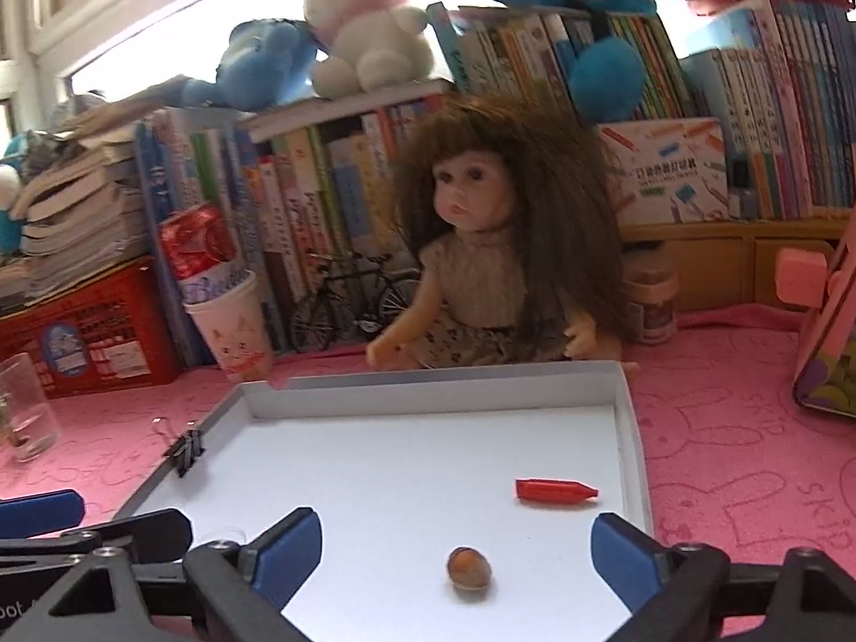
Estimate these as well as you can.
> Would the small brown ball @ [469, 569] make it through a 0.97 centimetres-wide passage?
no
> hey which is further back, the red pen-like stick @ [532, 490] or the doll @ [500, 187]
doll
